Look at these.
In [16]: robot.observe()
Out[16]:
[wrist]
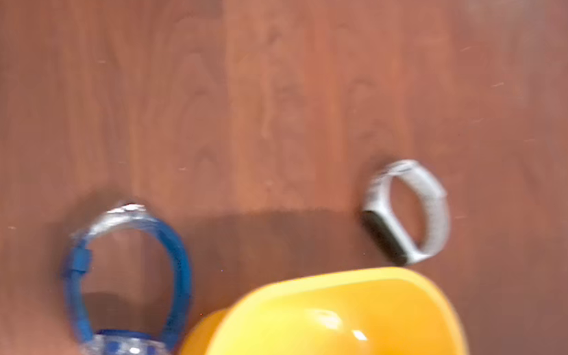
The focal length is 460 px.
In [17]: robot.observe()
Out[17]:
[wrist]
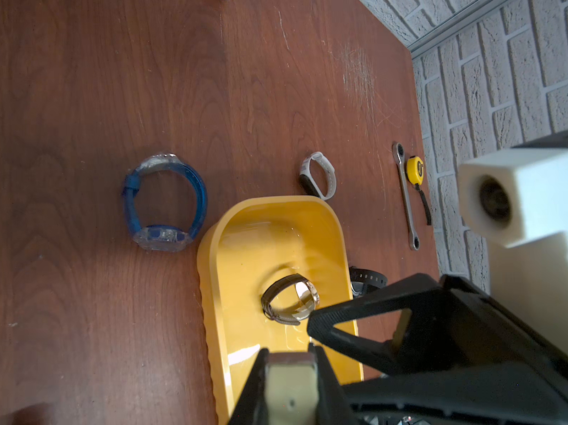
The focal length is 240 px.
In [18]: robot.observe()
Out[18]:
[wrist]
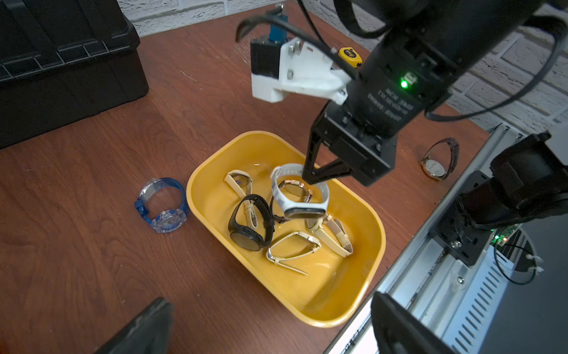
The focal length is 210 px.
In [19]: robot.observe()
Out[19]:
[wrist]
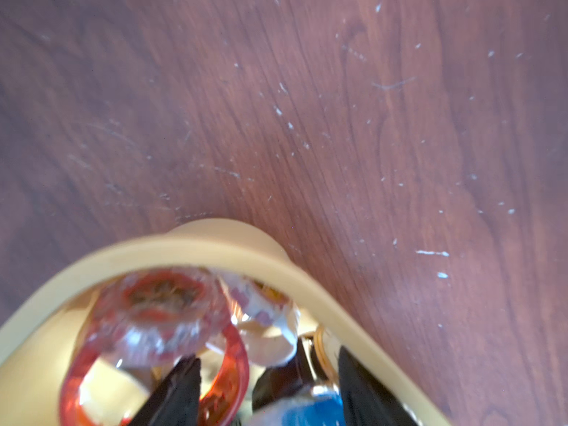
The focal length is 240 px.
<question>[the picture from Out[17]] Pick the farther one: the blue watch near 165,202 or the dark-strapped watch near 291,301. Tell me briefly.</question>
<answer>The dark-strapped watch is further.</answer>
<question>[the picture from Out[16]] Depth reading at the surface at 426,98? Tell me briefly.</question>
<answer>Approximately 405 millimeters.</answer>
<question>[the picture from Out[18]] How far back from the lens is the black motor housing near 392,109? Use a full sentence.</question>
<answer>The camera is 169 millimeters from the black motor housing near 392,109.</answer>
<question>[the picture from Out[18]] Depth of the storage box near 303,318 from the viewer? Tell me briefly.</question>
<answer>210 millimeters.</answer>
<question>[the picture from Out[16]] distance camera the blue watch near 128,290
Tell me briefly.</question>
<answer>Looks like 235 millimeters.</answer>
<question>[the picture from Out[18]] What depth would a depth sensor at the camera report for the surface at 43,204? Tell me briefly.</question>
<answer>The depth is 279 millimeters.</answer>
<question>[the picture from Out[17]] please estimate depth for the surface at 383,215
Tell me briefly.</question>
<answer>Somewhere near 468 millimeters.</answer>
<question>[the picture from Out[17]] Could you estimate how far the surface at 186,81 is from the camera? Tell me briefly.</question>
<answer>Estimated at 254 millimeters.</answer>
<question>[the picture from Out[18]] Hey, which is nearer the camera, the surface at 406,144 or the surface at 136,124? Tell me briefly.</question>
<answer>The surface at 136,124 is nearer.</answer>
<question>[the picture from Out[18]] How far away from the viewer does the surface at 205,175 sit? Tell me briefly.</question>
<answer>Close to 291 millimeters.</answer>
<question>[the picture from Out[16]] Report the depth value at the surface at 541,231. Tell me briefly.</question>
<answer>449 millimeters, roughly.</answer>
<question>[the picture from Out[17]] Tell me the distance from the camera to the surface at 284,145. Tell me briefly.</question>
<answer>I'd say 326 millimeters.</answer>
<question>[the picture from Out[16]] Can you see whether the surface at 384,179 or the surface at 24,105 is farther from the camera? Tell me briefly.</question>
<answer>The surface at 384,179 is farther.</answer>
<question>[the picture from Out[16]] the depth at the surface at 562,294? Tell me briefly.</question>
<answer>Its depth is about 447 millimeters.</answer>
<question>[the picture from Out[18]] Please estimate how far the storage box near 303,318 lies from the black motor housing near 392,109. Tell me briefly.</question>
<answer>Roughly 198 millimeters in a straight line.</answer>
